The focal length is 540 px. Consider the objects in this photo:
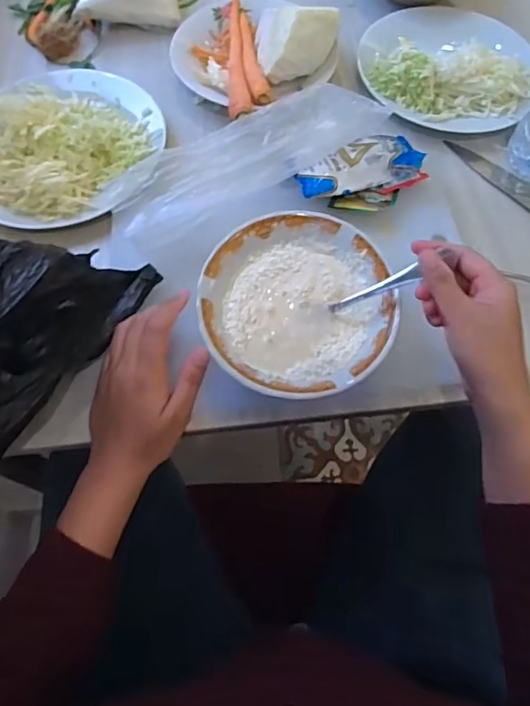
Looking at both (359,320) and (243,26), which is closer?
(359,320)

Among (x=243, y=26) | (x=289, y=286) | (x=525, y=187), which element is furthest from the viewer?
(x=243, y=26)

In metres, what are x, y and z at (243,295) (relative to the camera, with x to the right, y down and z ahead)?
(-0.020, -0.056, 0.470)

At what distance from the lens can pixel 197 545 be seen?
65.7 cm

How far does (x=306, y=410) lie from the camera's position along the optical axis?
49.3 cm

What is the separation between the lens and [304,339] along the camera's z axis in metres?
0.459

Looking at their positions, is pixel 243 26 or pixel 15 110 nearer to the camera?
pixel 15 110

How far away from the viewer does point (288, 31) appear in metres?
0.537

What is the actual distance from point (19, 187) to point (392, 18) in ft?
1.698

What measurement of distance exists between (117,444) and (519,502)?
291 mm

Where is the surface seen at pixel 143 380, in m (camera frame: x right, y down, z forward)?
(-0.095, 0.015, 0.431)

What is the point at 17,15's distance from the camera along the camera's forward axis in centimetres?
66.2

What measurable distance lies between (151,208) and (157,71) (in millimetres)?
270

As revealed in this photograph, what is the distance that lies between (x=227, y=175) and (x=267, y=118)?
78mm

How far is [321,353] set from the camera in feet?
1.486

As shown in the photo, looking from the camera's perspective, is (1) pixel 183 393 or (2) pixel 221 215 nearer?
(1) pixel 183 393

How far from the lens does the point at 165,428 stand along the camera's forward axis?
433mm

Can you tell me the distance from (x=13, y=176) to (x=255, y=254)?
26.3cm

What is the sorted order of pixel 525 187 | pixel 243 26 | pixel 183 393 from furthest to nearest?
pixel 243 26 → pixel 525 187 → pixel 183 393

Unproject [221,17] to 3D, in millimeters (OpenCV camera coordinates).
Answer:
(-58, -439, 627)

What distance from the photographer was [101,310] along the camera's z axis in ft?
1.571

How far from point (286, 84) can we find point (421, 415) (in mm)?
460

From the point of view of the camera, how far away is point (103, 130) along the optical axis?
0.540 m
